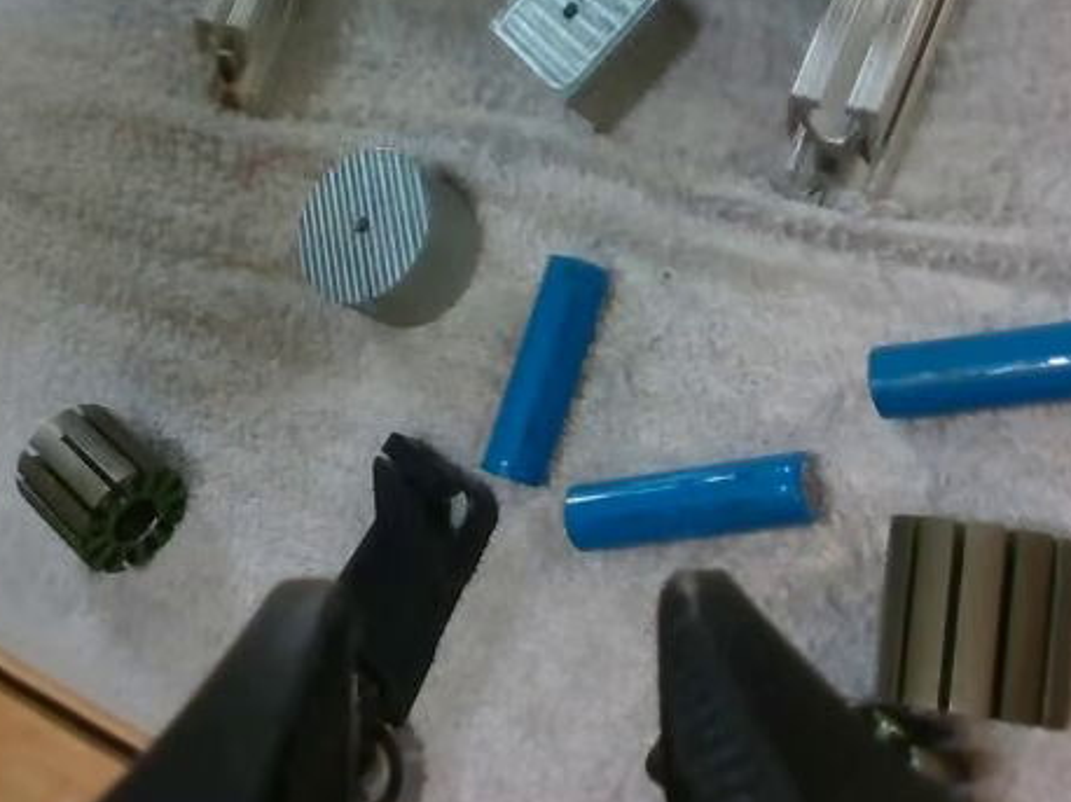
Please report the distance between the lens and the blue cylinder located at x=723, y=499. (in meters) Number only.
0.357
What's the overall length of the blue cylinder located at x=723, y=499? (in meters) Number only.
0.066
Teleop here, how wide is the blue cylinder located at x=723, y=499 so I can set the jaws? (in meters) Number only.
0.016
